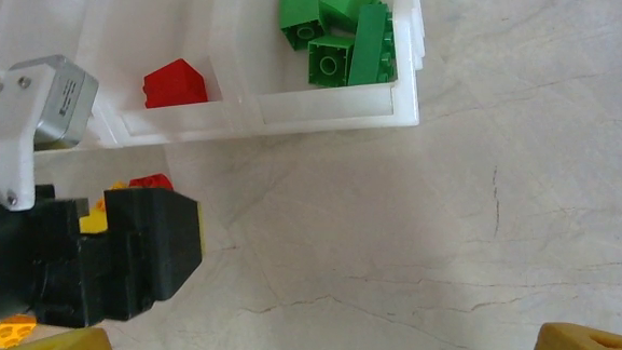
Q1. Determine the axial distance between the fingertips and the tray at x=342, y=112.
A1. 0.204 m.

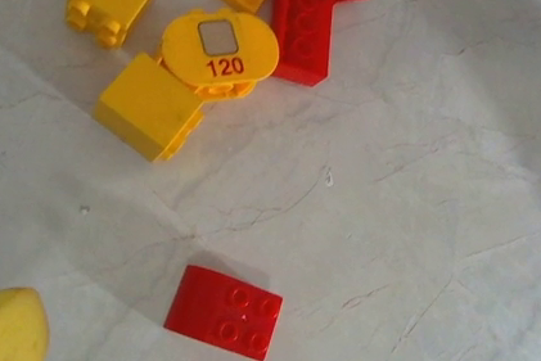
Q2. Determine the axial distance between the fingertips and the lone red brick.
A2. 0.108 m.

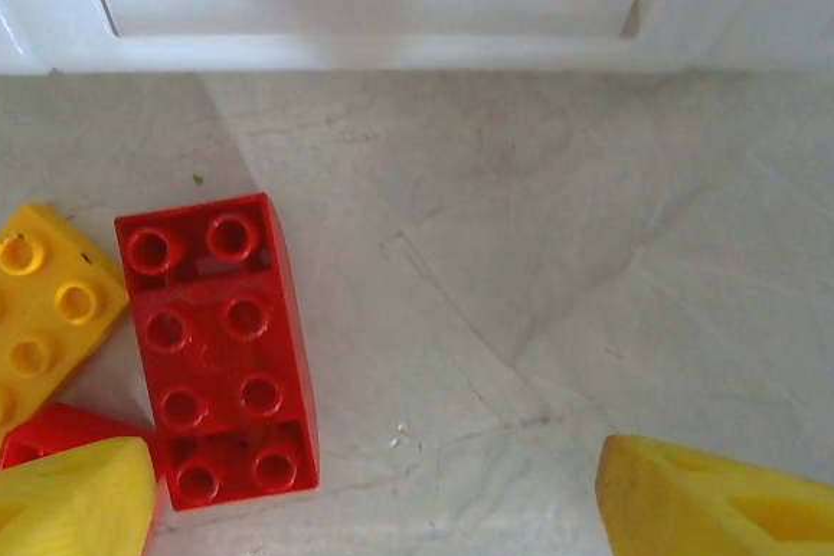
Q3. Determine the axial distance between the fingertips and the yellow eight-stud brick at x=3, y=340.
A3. 0.035 m.

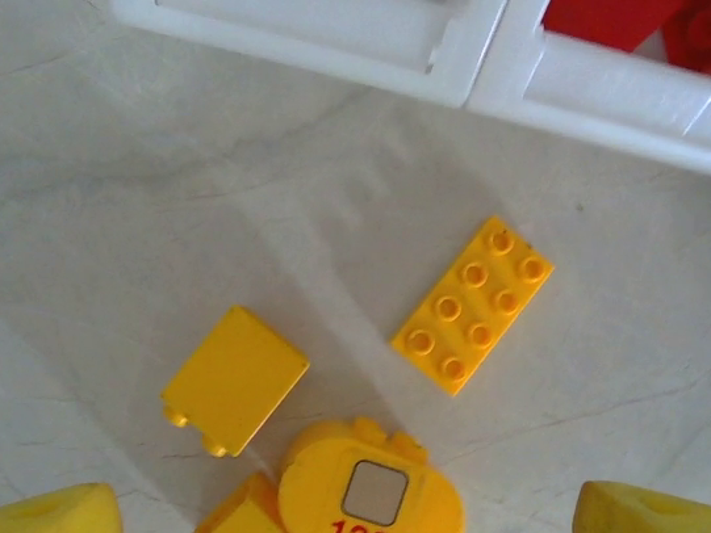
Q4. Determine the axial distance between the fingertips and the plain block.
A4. 0.071 m.

